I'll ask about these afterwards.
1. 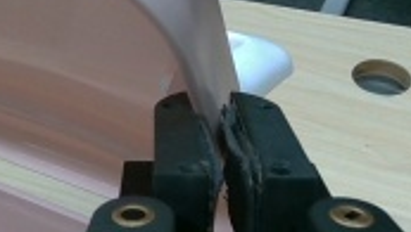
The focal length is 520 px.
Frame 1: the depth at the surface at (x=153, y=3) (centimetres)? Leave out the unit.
8.2

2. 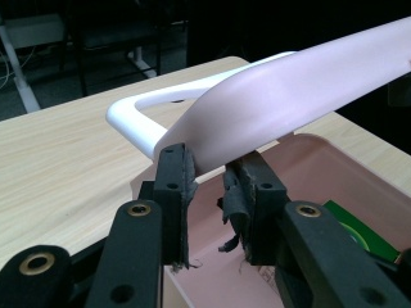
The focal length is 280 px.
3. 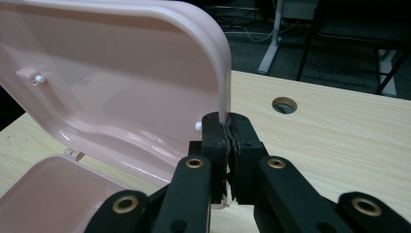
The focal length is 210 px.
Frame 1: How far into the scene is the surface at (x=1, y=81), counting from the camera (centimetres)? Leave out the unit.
19.7

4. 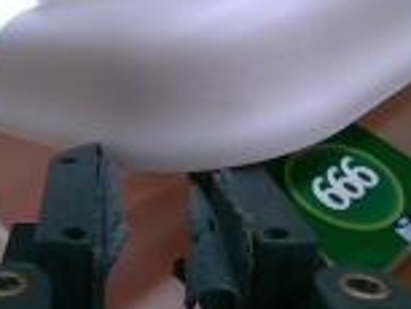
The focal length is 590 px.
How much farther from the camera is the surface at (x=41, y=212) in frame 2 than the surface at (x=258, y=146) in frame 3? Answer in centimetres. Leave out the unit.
26.5

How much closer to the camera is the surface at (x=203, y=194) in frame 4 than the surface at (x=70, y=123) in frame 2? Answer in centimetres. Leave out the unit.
36.6

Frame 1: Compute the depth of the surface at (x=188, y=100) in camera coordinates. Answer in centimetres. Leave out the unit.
10.9

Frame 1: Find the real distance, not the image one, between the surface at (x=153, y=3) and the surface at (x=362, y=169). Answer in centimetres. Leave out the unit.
33.8

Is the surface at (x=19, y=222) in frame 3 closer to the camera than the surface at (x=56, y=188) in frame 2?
yep

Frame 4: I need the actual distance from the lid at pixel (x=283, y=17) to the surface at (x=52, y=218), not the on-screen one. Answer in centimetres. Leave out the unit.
4.9

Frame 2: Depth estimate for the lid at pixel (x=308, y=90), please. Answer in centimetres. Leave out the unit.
9.3

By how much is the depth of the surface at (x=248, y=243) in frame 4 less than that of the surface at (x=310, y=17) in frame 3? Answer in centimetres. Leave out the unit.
131.0

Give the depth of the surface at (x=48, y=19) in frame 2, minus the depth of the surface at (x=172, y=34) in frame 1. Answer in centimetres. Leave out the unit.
128.8

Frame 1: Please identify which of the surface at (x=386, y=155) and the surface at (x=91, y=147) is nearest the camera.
surface at (x=91, y=147)

